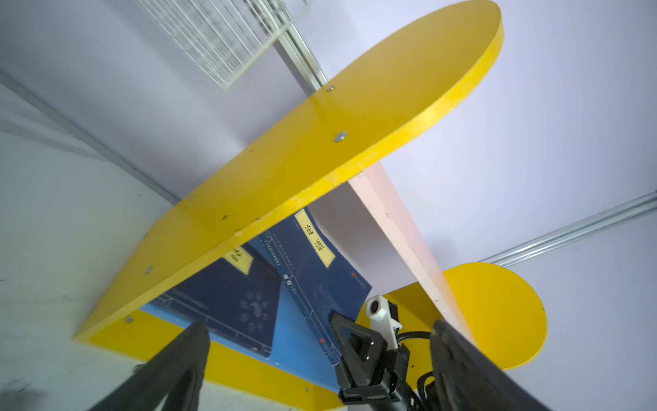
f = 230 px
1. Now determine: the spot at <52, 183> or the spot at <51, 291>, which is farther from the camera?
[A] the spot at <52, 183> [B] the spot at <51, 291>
[A] the spot at <52, 183>
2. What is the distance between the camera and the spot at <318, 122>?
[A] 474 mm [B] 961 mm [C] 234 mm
[C] 234 mm
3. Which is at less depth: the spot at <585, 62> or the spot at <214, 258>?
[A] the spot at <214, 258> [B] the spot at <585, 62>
[A] the spot at <214, 258>
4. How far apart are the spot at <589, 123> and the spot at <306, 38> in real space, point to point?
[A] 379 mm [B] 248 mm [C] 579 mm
[C] 579 mm
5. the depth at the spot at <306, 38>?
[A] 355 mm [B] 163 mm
[A] 355 mm
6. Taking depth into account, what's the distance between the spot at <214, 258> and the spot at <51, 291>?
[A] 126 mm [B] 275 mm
[B] 275 mm
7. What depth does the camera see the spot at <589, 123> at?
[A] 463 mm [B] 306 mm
[A] 463 mm
